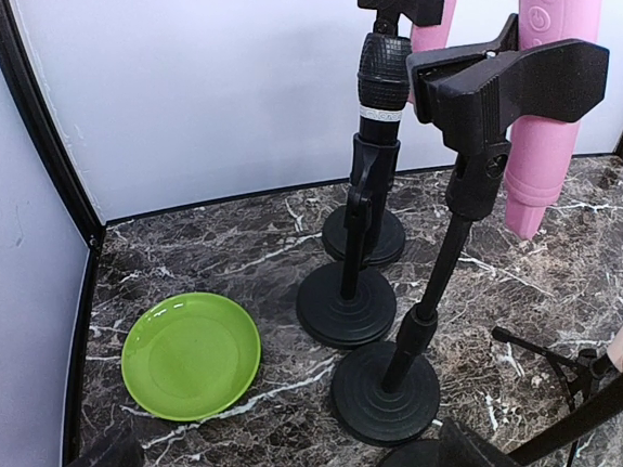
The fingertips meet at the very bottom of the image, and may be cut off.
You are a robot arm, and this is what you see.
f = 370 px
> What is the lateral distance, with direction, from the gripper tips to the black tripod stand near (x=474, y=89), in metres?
0.056 metres right
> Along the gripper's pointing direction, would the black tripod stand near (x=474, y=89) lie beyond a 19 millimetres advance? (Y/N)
Y
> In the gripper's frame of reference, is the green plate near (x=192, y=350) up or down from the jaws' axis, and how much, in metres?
0.162 metres down
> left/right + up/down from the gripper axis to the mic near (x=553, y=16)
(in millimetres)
92 millimetres right and 127 millimetres up
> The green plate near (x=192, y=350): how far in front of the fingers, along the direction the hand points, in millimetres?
About 243 millimetres
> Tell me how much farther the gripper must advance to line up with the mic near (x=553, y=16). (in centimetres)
About 5.0 centimetres
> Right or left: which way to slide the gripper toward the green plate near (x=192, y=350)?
Left
